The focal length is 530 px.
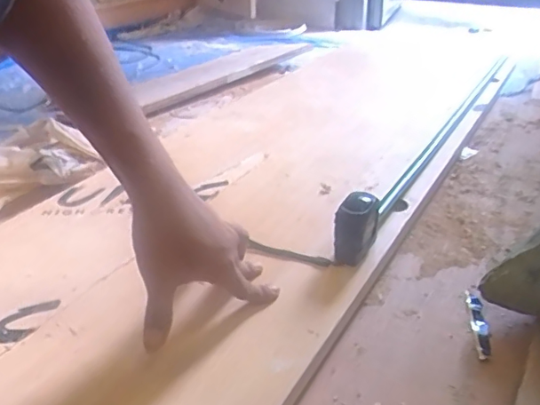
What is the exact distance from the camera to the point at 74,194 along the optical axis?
0.727 metres

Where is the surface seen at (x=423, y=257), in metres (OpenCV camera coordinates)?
(0.179, 0.064, 0.622)

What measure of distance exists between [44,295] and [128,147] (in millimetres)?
238

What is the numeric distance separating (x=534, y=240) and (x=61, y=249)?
1.648ft

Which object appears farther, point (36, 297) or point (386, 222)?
point (386, 222)

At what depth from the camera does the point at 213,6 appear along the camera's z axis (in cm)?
201.1

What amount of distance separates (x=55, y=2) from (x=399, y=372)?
0.403 meters

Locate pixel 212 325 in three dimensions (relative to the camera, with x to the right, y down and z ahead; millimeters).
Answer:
(-53, 114, 496)

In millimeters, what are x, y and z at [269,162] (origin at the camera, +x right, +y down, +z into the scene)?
(-1, -59, 796)

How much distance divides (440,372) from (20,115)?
1066 mm

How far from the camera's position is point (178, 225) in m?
0.420

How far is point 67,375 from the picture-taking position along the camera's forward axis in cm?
44.8

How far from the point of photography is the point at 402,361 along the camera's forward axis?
1.612 ft

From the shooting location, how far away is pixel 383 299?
1.836 ft

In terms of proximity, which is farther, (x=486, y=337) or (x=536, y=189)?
(x=536, y=189)

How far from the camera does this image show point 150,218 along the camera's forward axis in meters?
0.416

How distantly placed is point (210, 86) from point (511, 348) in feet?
3.091

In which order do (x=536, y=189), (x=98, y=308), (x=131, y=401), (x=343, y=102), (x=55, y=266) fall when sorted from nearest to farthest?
(x=131, y=401) < (x=98, y=308) < (x=55, y=266) < (x=536, y=189) < (x=343, y=102)

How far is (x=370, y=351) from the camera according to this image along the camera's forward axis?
502mm

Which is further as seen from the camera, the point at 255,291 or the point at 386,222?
the point at 386,222

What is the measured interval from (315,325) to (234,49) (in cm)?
138.3

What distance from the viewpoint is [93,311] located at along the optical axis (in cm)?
51.0

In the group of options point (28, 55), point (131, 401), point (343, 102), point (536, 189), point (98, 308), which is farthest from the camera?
point (343, 102)
